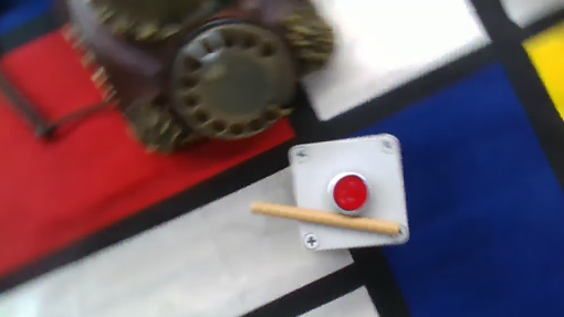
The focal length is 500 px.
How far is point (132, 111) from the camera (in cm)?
37.1
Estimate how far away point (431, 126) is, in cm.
42.4
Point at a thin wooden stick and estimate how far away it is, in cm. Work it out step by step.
Position in the image: (382, 226)
Opposite edges: (251, 207), (400, 230)
Span in the image = √((400 − 251)² + (230 − 207)²) = 151 px
Real span ≈ 10.1 cm
Depth = focal length × real span ÷ span in the image = 500 × 10.1 ÷ 151 = 33.4 cm
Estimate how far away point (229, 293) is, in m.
0.419
